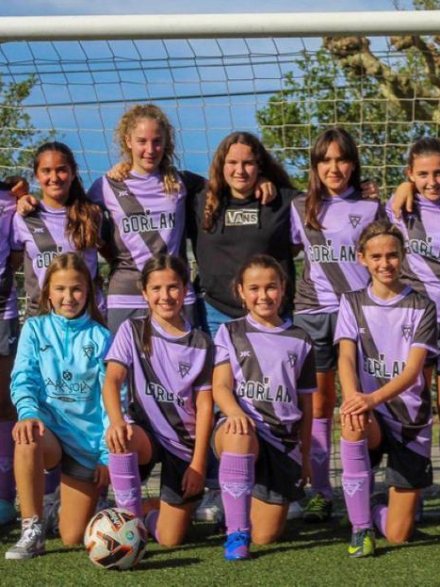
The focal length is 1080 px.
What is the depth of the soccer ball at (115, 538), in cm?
386.3
